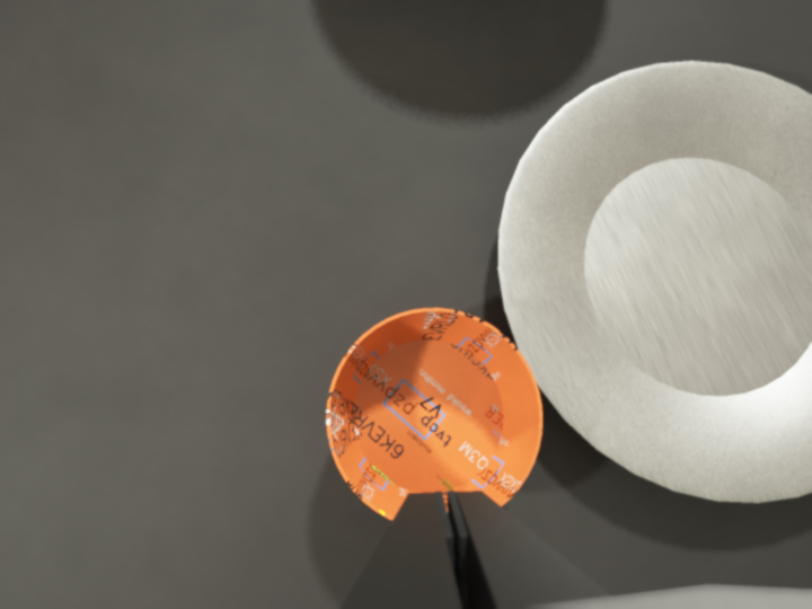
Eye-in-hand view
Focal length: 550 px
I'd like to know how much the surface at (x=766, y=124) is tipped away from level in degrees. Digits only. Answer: 16
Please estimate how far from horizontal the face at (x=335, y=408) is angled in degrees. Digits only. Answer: 75
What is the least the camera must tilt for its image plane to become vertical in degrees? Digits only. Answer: 78
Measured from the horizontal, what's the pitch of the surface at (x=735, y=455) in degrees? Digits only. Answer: 16
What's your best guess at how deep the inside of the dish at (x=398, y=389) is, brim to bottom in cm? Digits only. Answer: 3
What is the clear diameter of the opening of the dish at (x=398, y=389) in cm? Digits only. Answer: 8
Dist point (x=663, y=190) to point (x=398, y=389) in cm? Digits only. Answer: 16
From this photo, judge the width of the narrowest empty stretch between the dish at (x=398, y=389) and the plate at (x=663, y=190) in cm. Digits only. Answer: 1
